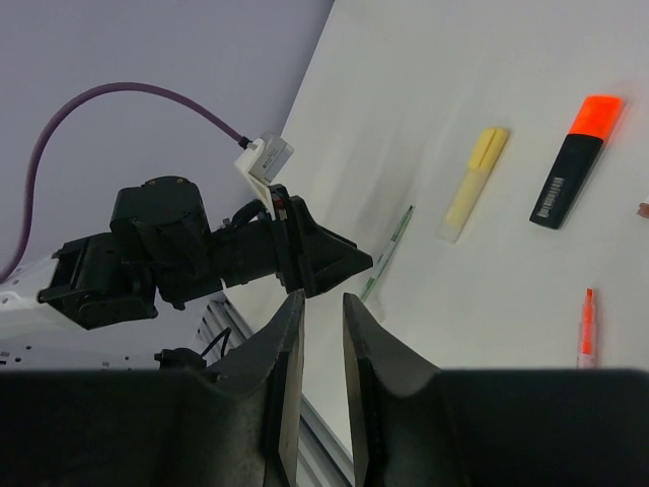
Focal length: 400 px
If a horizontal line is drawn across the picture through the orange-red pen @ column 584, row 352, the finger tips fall above it.
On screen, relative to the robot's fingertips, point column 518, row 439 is lower.
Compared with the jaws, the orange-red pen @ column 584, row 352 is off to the right.
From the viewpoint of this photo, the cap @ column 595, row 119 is 29.6 centimetres away.
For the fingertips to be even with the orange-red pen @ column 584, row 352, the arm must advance 3.5 centimetres.
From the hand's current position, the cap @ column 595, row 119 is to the right.
